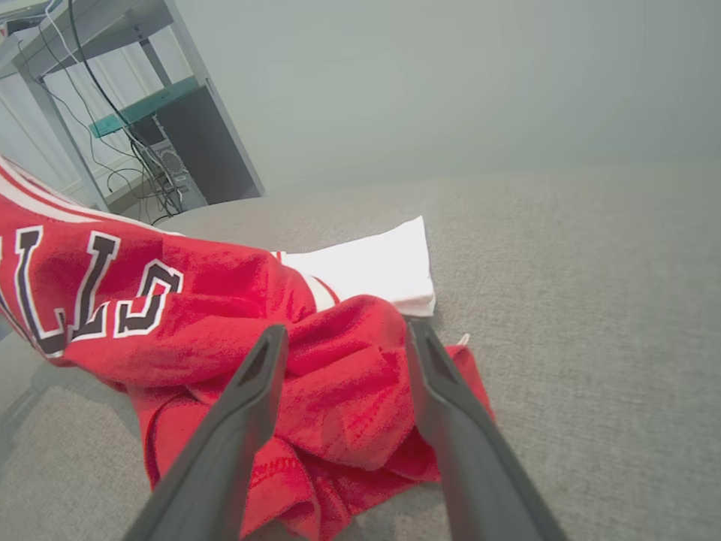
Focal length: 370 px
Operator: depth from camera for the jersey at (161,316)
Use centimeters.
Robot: 15.5cm.
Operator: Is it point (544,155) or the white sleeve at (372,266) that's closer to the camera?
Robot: The white sleeve at (372,266).
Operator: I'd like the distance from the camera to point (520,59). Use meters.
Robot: 0.528m.
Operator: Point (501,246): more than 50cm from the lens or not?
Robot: No.
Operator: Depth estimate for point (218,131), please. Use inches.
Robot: 65.2in.
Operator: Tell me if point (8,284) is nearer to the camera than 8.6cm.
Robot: No.
